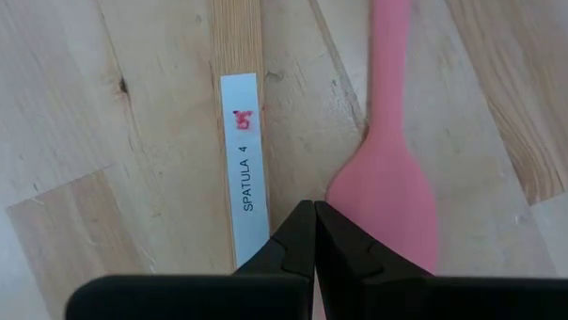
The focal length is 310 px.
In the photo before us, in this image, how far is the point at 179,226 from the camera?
10.1 centimetres

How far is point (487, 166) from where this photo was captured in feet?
0.34

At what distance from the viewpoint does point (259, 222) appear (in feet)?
0.32

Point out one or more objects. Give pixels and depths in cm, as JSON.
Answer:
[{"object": "pink blade", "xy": [388, 198], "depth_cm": 10.1}]

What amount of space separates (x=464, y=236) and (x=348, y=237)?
0.180 feet

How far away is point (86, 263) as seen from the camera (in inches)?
3.97

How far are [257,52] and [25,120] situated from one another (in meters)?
0.08

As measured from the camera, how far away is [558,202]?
0.10 m

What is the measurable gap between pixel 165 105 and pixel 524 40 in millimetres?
122

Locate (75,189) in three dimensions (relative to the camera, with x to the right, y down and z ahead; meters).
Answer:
(-0.068, 0.010, 0.100)

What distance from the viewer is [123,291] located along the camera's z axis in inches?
1.33

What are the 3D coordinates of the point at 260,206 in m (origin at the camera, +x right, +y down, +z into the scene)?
(-0.008, 0.015, 0.097)

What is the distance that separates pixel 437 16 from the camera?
3.99 inches

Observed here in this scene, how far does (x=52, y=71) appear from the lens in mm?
99

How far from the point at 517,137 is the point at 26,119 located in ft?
0.54
